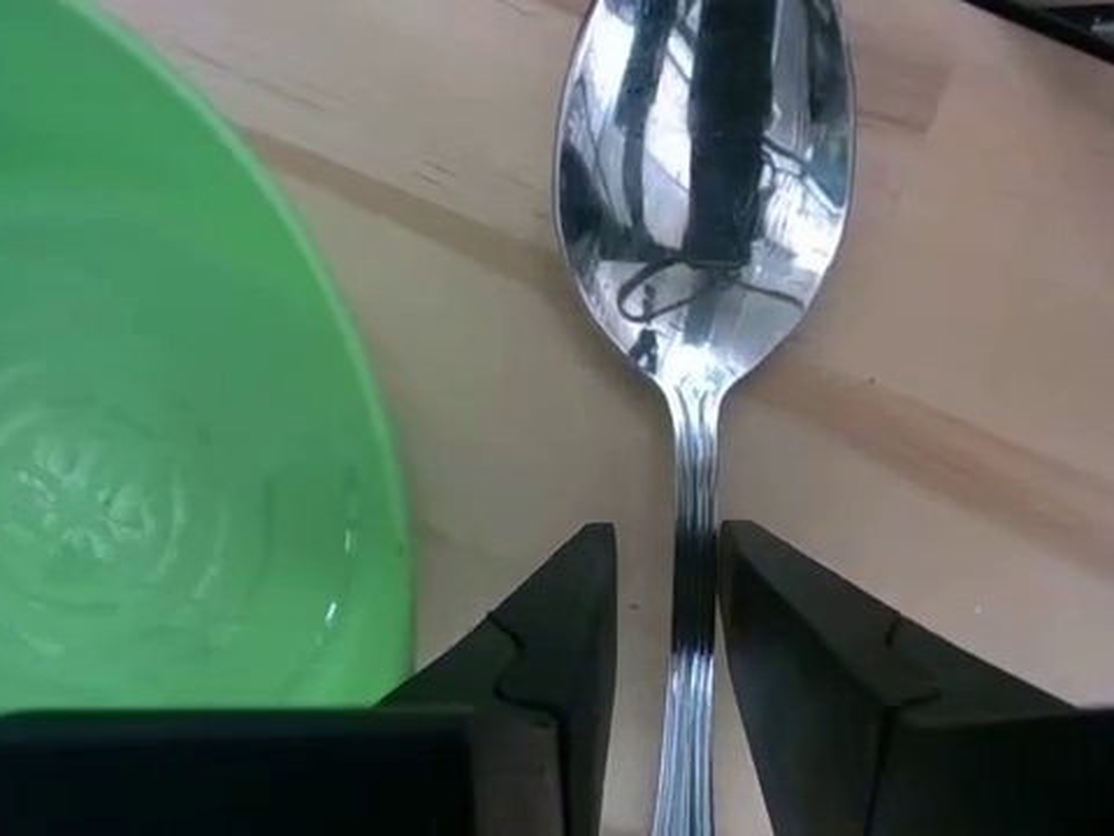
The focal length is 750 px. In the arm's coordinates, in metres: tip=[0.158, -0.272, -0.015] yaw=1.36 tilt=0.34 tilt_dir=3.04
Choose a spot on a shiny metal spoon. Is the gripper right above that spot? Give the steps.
Shiny metal spoon: pixel (699, 210)
Spot straight below the gripper: (677, 556)
Gap right in the picture ≈ 0.002 m
Gap up in the picture ≈ 0.047 m
Picture right, in the arm's axes = (cos(yaw), sin(yaw)) = (cos(1.36), sin(1.36)) = (0.209, 0.978)
Picture up, in the arm's axes = (-sin(yaw), cos(yaw)) = (-0.978, 0.209)
Move = gap right * picture right + gap up * picture up = 0.002 * (0.209, 0.978) + 0.047 * (-0.978, 0.209) = (-0.046, 0.012) m
Goal = tip + move = (0.158, -0.272) + (-0.046, 0.012) = (0.112, -0.260) m
Distance to move = sqrt((-0.046)^2 + 0.012^2) = 0.048 m
Lined up (within 0.02 m)? 0.048 >= 0.02, so no
